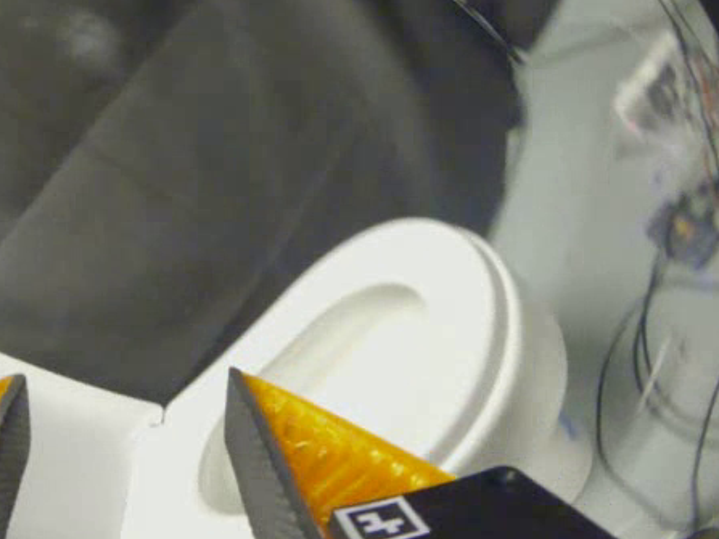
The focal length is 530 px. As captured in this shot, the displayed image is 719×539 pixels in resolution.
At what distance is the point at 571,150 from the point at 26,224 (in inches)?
38.20

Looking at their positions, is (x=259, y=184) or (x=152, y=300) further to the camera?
(x=259, y=184)

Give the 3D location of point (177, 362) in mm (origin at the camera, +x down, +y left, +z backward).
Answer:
(164, 257, -741)

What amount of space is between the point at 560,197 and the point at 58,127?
0.858 metres

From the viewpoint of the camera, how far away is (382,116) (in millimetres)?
902

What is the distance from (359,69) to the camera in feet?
2.857

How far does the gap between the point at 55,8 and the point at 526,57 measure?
1056 mm

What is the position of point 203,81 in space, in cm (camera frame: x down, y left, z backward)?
(-32.5, 22.3, -72.1)

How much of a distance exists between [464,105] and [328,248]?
0.450 meters

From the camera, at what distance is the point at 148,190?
690 millimetres

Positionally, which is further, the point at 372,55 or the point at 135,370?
the point at 372,55

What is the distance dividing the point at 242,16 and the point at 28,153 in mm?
432

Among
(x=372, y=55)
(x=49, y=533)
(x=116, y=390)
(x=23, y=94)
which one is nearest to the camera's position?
(x=49, y=533)

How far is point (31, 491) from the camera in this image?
1.172 feet

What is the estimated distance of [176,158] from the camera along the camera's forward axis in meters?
0.709

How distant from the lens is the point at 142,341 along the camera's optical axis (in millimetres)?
708

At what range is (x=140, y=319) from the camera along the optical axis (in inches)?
27.68

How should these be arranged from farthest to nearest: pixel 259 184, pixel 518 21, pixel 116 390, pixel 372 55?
pixel 518 21 > pixel 372 55 > pixel 259 184 > pixel 116 390

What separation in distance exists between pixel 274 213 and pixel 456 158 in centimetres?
40.8

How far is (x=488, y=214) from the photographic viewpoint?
106.4 cm

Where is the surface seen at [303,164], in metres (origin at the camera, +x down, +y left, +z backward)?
(-0.189, 0.087, -0.826)

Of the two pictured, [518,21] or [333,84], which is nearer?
[333,84]

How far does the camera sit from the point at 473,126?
40.67 inches
